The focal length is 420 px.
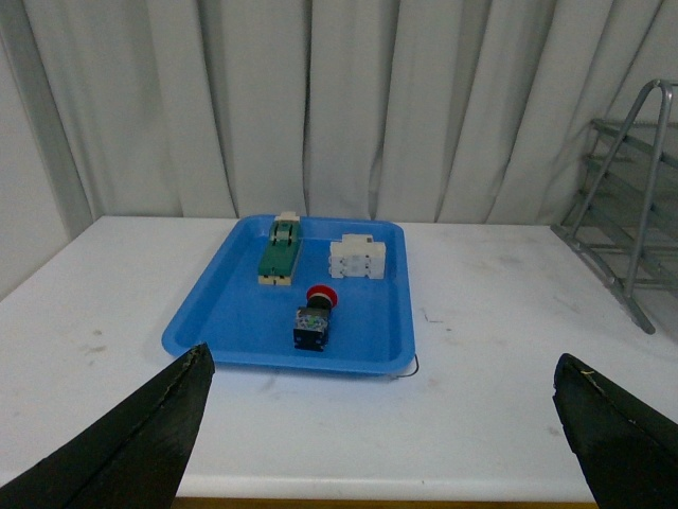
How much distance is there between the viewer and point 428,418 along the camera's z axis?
39.3cm

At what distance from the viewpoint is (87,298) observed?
0.537 metres

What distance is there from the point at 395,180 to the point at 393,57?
0.185 m

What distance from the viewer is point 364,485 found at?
1.115ft

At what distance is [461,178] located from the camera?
2.244ft

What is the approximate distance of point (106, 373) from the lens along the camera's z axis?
430 mm

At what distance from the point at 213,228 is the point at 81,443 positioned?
0.669m

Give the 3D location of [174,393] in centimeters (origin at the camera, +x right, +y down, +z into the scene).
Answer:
(-3.1, 2.5, 8.0)

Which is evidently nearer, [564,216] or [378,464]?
[378,464]

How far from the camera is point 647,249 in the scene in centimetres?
52.1

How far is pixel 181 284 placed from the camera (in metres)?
0.569

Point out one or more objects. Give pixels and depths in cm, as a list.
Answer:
- button [315, 316]: 46.5 cm

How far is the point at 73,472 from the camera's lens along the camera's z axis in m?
0.062

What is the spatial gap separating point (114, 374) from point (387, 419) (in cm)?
27.9

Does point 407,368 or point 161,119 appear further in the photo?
point 161,119

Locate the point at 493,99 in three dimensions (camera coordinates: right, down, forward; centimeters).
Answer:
(22.5, -23.5, 61.2)

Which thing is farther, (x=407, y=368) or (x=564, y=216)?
(x=564, y=216)

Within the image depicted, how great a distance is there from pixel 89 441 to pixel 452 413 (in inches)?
15.02
